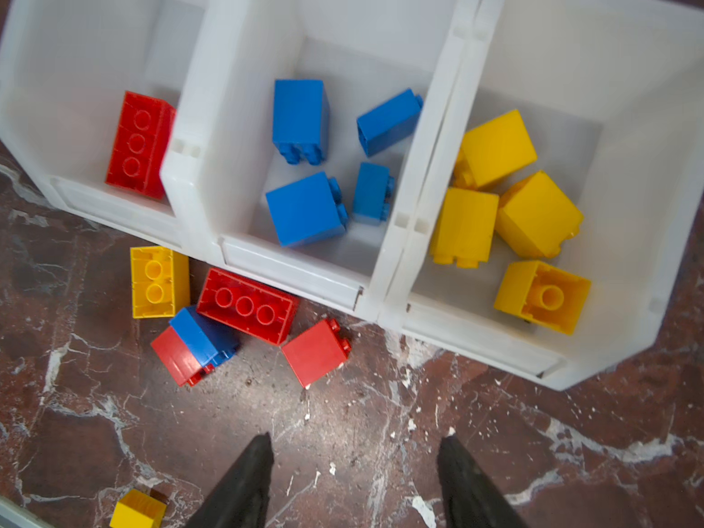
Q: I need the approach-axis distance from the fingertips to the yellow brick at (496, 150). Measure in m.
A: The yellow brick at (496, 150) is 0.137 m ahead.
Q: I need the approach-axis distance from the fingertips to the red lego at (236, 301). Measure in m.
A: The red lego at (236, 301) is 0.124 m ahead.
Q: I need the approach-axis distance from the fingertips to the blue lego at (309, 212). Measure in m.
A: The blue lego at (309, 212) is 0.117 m ahead.
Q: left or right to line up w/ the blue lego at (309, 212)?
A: The answer is left.
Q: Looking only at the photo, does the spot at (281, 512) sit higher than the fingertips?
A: No.
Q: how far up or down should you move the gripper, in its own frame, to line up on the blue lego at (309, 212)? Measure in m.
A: For the arm to point straight at the blue lego at (309, 212), its up/down shift in the tool frame is 0.036 m up.
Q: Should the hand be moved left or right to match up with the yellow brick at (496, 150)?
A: Right for the yellow brick at (496, 150).
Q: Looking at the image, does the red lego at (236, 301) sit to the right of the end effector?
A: No.
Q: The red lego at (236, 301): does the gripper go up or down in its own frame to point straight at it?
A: To aim directly at the red lego at (236, 301), the end effector must shift, in its own frame, down.
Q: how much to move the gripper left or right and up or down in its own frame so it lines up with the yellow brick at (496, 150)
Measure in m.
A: It's 0.091 m to the right and 0.066 m up.
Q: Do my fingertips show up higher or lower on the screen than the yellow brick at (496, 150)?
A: In the photo, the fingertips appear lower than the yellow brick at (496, 150).
